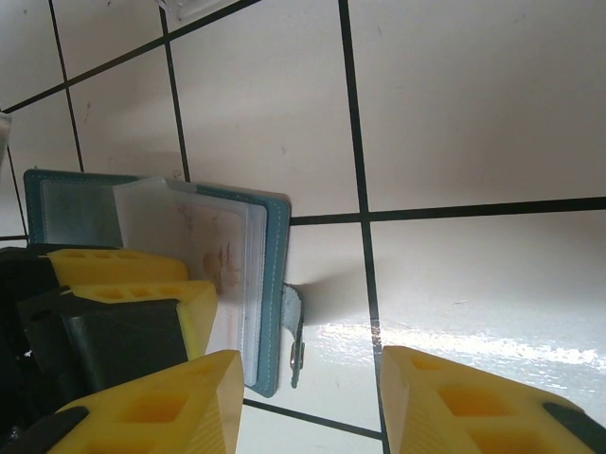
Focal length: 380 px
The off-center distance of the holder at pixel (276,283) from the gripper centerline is 1.5 cm left.
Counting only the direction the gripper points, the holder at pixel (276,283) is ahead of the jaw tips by 8.0 cm.
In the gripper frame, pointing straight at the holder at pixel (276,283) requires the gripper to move down.
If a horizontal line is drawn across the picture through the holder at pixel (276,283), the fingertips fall below it.
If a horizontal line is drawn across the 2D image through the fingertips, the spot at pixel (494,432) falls below it.
